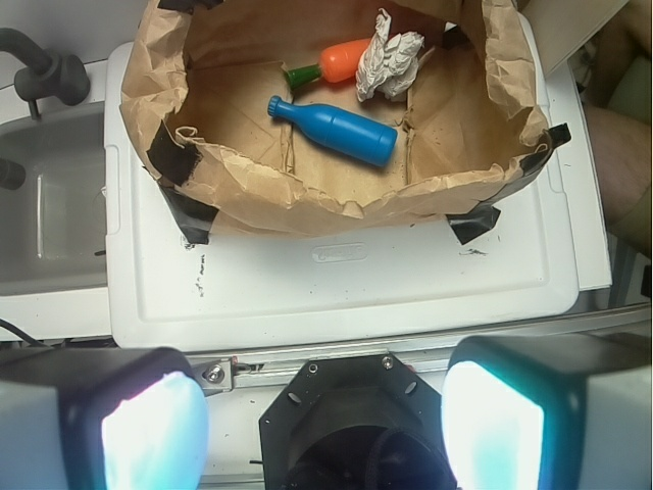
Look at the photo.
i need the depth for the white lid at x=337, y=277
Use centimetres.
29.0 cm.

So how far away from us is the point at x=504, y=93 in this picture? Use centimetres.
19.8 cm.

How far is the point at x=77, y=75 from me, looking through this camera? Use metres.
0.311 m.

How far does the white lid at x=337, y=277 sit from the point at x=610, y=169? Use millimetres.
334 mm.

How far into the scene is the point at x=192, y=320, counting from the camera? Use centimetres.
29.0 cm.

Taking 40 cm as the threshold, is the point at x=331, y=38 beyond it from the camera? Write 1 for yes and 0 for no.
0

